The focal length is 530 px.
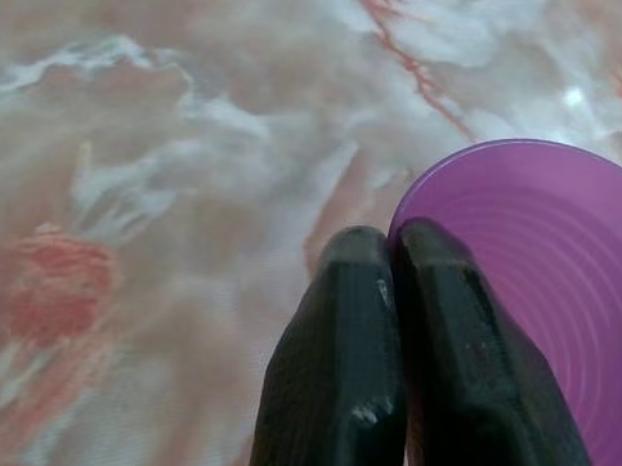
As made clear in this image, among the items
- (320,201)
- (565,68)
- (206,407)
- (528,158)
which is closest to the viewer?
(528,158)

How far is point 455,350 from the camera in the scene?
6.0cm

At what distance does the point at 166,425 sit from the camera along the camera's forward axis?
159 mm

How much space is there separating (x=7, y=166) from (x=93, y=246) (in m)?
0.05

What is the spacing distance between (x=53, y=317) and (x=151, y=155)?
0.07 metres

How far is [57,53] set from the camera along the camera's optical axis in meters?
0.22

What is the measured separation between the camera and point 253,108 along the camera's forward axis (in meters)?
0.21

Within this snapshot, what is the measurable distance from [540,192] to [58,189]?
16.1 centimetres

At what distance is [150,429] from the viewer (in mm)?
158

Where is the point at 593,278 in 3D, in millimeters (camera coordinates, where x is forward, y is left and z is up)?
(125, -70, -11)

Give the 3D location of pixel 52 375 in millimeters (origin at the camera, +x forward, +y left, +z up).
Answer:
(163, 77, -42)

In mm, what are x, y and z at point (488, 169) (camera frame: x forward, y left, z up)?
(119, -42, 15)

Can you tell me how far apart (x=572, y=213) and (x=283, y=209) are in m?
0.10

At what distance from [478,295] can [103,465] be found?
131 millimetres

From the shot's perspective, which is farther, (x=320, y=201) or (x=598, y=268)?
(x=320, y=201)

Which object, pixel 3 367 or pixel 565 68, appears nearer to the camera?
pixel 3 367

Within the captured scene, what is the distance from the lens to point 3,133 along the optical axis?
20.0 cm

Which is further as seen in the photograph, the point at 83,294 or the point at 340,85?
the point at 340,85

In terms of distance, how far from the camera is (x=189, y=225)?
18.8cm

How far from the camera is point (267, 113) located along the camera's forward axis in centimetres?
21.3

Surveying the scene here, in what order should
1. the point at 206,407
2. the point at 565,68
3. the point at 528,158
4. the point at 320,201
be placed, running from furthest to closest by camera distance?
the point at 565,68 → the point at 320,201 → the point at 206,407 → the point at 528,158

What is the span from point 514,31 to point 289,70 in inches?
4.64

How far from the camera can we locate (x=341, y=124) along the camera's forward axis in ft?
0.70
